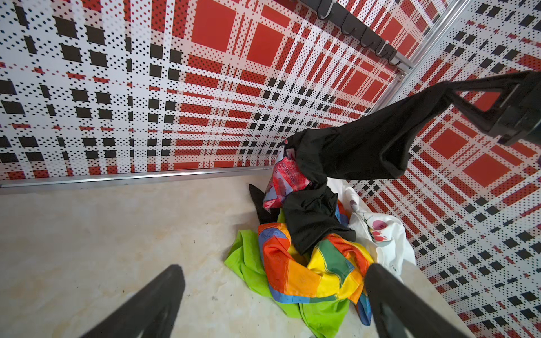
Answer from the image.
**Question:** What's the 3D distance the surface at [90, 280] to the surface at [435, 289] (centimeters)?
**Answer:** 92.0 cm

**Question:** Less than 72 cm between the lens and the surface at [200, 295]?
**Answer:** yep

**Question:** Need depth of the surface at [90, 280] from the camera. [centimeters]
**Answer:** 30.0 cm

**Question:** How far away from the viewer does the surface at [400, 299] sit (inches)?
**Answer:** 2.7 in

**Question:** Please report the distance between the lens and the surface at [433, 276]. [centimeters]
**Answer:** 67.2 cm

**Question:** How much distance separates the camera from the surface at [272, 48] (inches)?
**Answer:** 16.9 in

